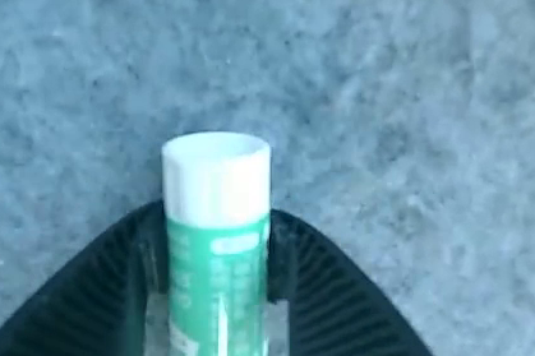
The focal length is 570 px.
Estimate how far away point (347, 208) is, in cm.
12.3
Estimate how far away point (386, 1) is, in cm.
11.4
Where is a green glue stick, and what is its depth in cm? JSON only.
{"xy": [217, 188], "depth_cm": 10.3}
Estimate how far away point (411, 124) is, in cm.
11.9
